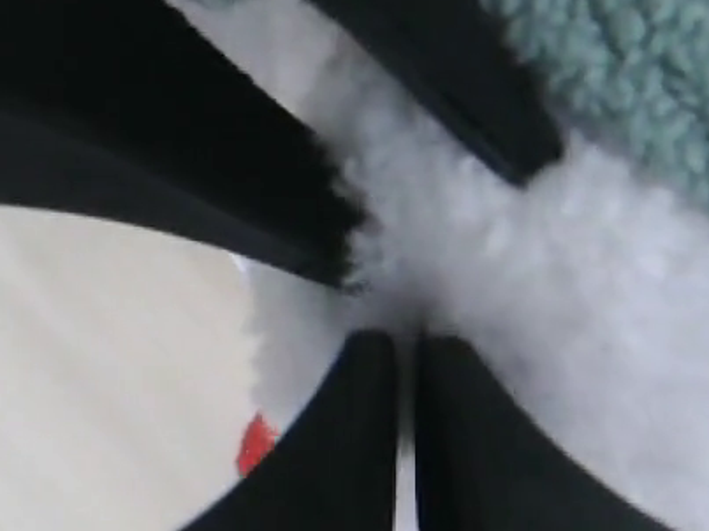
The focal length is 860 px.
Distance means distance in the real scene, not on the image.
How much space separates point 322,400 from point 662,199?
49 mm

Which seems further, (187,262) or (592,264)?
(187,262)

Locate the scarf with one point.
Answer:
(690, 34)

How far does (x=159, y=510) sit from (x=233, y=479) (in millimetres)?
26

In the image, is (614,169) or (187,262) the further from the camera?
(187,262)

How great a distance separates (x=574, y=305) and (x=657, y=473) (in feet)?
0.088

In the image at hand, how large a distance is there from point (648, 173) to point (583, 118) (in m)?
0.010

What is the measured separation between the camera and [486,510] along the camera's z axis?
7.3cm

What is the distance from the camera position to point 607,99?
4.02 inches

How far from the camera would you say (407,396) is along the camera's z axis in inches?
4.68

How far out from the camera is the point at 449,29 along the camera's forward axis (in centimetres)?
9.3

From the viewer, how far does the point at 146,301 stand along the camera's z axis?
0.270 m

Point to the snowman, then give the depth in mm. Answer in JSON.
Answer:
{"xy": [637, 350], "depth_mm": 114}

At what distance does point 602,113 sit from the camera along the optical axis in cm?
10.4

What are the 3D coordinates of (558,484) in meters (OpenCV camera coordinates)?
(0.018, 0.019, 0.077)

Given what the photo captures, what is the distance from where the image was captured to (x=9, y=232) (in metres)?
0.259

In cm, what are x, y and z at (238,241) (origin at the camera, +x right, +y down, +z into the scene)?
(-1.5, -0.3, 11.5)

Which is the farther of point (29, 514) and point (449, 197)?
point (29, 514)

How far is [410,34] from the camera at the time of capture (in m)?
0.091
